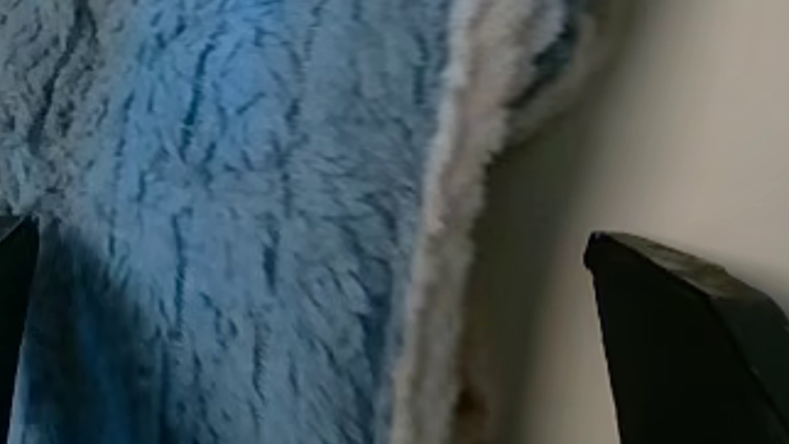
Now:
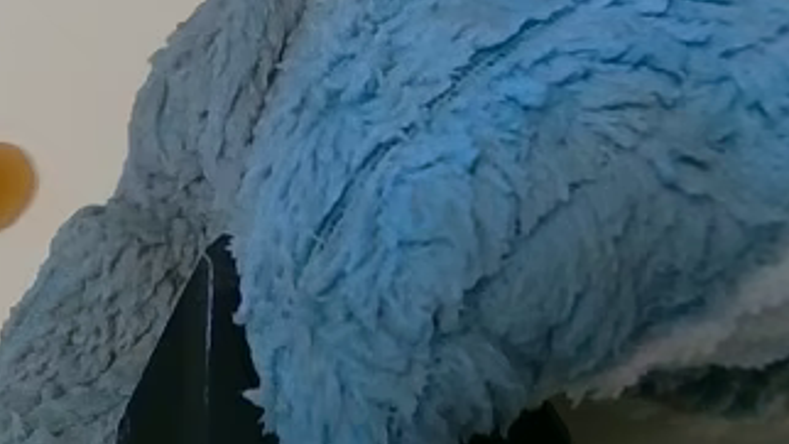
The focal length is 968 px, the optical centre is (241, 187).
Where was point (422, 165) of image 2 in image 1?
moved
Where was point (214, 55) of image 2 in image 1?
moved
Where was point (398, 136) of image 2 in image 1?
moved
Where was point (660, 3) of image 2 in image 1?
moved
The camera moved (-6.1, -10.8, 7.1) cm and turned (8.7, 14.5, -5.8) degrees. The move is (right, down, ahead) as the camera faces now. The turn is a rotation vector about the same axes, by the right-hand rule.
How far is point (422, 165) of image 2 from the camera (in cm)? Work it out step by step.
Match in image 1: it moved, so can't triangulate
Estimated depth: about 7.9 cm
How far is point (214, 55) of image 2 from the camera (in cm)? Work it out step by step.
Match in image 1: it moved, so can't triangulate
Estimated depth: about 11.3 cm
